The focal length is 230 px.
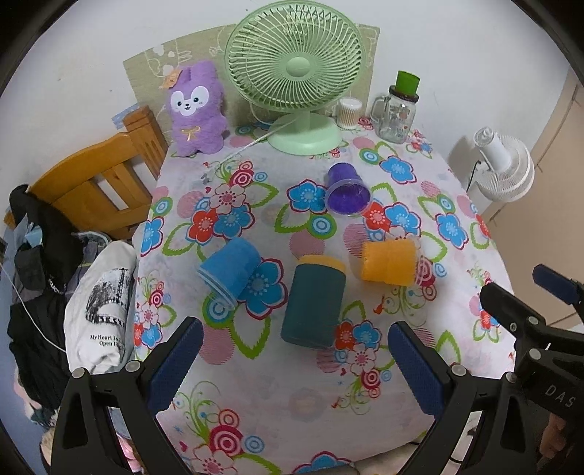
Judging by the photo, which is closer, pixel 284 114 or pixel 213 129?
pixel 213 129

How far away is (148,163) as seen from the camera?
488 mm

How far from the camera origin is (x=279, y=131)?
45.7cm

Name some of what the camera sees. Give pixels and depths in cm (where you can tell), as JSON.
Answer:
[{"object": "green desk fan", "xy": [296, 69], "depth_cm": 24.2}, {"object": "white fan", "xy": [500, 164]}, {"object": "wooden chair", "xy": [95, 182]}, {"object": "orange cup", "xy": [389, 263], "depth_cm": 27.3}, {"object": "flowered tablecloth", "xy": [292, 395], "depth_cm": 25.1}, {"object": "cotton-swab jar", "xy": [349, 111], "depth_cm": 45.2}]

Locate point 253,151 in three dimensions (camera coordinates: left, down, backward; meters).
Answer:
(0.091, -0.231, -0.460)

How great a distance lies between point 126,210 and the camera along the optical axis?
630mm

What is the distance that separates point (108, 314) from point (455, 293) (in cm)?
70.4

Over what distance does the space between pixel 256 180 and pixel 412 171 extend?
1.128 ft

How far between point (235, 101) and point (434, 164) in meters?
0.523

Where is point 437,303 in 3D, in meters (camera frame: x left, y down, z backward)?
(-0.229, 0.078, -0.298)

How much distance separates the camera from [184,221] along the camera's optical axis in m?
0.376

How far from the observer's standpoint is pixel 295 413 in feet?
0.783

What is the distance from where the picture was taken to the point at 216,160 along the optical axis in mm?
450

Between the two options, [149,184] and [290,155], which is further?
[149,184]

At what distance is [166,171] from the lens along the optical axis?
1.459ft

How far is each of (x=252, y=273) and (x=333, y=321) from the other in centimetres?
12.7

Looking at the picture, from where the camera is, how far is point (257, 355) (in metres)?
0.276

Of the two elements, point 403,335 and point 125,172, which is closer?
point 403,335
